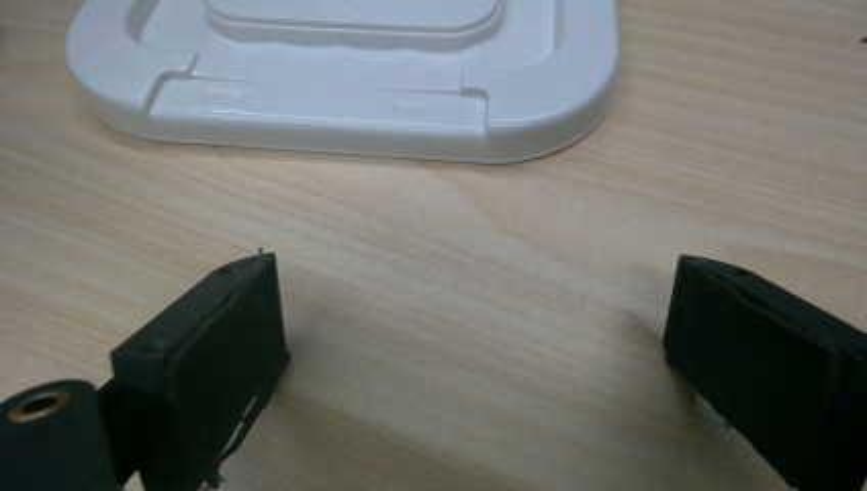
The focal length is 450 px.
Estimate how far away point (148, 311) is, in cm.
10.5
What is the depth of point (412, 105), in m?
0.121
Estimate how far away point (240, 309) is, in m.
0.069
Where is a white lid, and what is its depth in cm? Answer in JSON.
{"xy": [467, 80], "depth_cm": 12.2}
